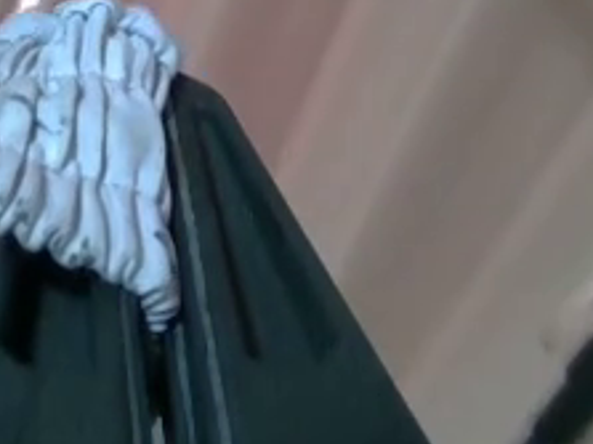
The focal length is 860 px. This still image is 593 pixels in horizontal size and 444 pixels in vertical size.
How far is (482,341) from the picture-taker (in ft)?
2.760

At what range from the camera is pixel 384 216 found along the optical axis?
817 millimetres

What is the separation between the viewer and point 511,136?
733 mm

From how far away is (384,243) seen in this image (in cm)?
82.6

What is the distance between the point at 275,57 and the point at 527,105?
0.634 feet

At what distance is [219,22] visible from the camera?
76.6cm

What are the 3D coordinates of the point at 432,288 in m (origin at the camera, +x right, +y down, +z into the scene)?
(0.112, 0.056, 0.821)

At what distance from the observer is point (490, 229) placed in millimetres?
777

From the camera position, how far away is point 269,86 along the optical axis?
0.722 meters

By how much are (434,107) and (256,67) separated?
15.0 cm

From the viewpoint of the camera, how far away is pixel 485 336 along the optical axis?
83.7 cm

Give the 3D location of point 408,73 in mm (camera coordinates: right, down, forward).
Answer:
(89, -126, 758)

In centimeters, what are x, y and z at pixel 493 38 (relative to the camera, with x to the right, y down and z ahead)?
(14.7, -14.3, 71.3)

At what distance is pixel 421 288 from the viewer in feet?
2.711

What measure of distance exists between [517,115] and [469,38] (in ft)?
0.229
